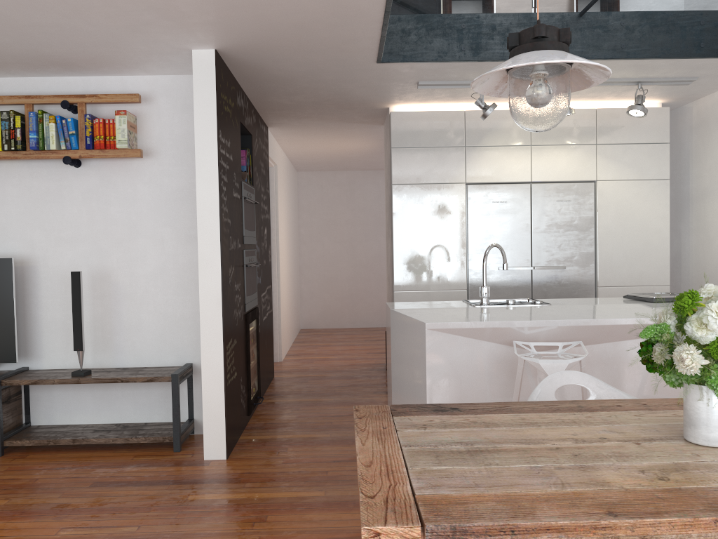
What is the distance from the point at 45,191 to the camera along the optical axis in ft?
14.1

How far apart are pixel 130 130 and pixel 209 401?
1.87 m

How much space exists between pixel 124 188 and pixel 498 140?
3.04 metres

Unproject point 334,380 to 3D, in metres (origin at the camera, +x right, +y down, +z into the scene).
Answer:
(-0.24, 1.08, 6.06)

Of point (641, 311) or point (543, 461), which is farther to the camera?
point (641, 311)

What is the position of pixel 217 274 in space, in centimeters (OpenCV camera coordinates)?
(-86, 3, 381)

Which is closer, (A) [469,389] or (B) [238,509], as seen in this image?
(B) [238,509]

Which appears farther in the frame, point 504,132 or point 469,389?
point 504,132

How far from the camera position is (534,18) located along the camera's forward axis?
4.07 metres

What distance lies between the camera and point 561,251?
5373mm

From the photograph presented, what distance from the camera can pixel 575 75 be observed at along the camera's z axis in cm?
177

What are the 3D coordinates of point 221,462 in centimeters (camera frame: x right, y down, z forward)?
(-84, 118, 380)

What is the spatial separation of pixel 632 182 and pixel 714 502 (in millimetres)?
4488

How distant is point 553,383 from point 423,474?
145 cm

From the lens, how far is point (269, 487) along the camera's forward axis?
11.1ft

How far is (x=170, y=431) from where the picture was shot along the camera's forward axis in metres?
4.14

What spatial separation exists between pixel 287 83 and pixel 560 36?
3.16 m

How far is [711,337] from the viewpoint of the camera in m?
1.64

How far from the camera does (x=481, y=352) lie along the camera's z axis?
11.5 feet

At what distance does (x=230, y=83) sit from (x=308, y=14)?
115 centimetres

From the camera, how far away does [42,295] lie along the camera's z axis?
4327 millimetres

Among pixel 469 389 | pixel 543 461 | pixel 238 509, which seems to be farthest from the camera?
pixel 469 389

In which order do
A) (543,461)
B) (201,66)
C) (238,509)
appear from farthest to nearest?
(201,66)
(238,509)
(543,461)
